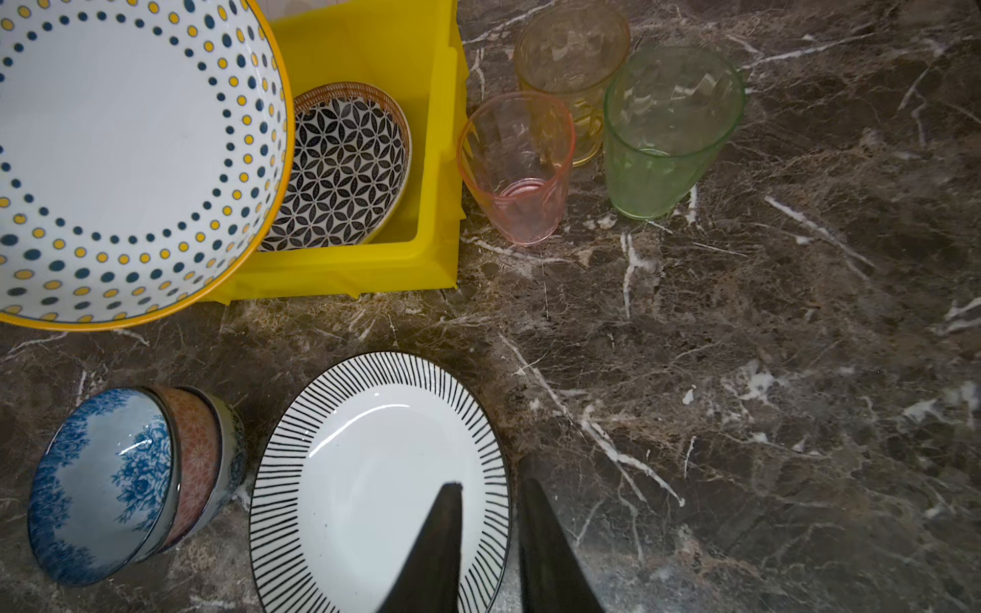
How far is the blue bowl near (100, 484) from my fingertips?
a) 12.7 centimeters
b) 21.4 centimeters
c) 36.3 centimeters
d) 7.5 centimeters
c
